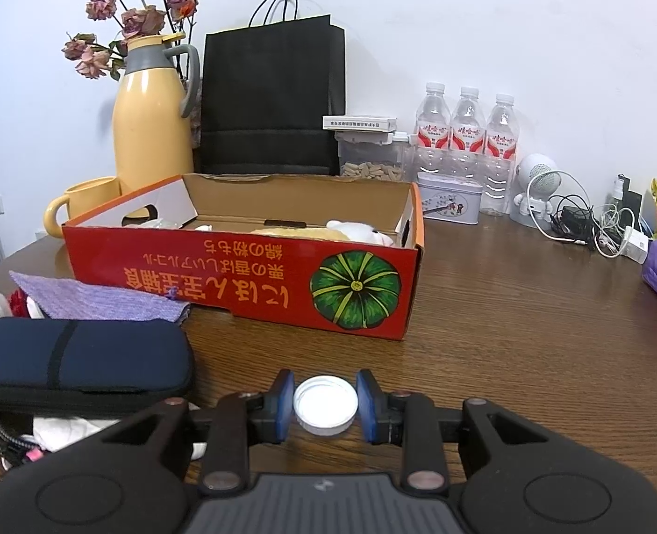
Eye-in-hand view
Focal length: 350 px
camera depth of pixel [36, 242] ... 45 centimetres
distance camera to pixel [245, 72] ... 54 centimetres
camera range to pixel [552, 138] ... 53 centimetres
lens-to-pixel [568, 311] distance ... 28 centimetres
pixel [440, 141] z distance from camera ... 55 centimetres
